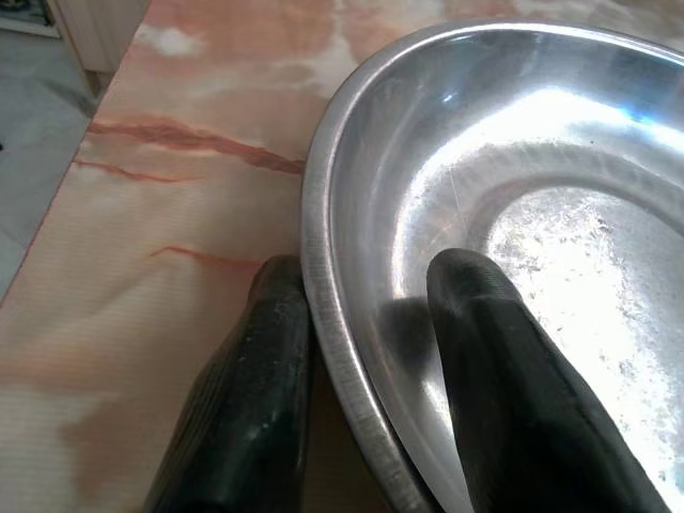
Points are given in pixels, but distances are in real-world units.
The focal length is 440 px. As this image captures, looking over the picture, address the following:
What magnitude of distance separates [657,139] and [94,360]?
20.2 centimetres

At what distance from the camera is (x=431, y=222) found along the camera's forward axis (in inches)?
5.13

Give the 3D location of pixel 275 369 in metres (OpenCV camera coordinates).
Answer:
(-0.010, 0.016, 0.061)

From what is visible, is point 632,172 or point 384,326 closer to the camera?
point 384,326

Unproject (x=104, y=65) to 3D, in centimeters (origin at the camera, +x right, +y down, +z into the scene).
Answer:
(-56.8, -44.6, 100.4)

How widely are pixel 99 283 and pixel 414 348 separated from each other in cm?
7.9

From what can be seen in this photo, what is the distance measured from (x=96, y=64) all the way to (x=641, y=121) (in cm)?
115.7

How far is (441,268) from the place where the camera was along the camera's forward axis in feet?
0.302

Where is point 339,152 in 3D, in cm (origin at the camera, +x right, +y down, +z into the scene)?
(-0.2, -2.6, 10.6)

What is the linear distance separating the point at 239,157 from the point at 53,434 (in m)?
0.087

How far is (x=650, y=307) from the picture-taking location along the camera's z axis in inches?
4.96

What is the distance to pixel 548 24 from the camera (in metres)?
0.149

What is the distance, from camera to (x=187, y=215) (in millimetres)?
122

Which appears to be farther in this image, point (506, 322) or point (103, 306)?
point (103, 306)

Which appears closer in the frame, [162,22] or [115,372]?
[115,372]

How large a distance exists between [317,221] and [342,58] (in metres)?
0.109

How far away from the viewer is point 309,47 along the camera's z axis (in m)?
0.174

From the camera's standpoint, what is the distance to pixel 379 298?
0.360ft

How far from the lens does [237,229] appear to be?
121mm

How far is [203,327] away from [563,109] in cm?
15.0

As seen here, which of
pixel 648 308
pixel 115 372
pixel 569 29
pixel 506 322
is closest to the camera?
pixel 506 322

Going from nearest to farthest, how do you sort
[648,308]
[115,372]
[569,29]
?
[115,372]
[648,308]
[569,29]

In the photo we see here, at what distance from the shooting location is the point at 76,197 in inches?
4.68
